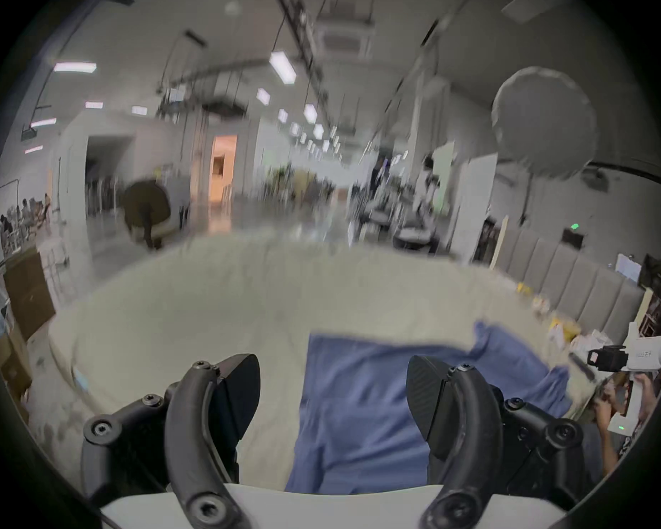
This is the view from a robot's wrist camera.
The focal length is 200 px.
> how much further back is the spot at pixel x=308, y=116 compared to the spot at pixel x=489, y=224
Say it as you would aloud.
ten feet
> distance from camera to the spot at pixel x=252, y=151? Say it as you would aloud.
twenty feet
> Assess if the spot at pixel x=484, y=141 is at a larger distance from the camera than the spot at pixel x=474, y=359.
yes
> How far into the scene is the spot at pixel x=271, y=293, counting from the camera? Say it as you would aloud.
two feet
> Any idea how far the spot at pixel x=474, y=359 is from the spot at pixel x=308, y=116? Say it as you would aloud.
twenty-seven feet
> Find the real distance, not the image one, between the spot at pixel x=252, y=151 and the spot at pixel x=489, y=224. Say it as you would aloud.
twenty-four feet
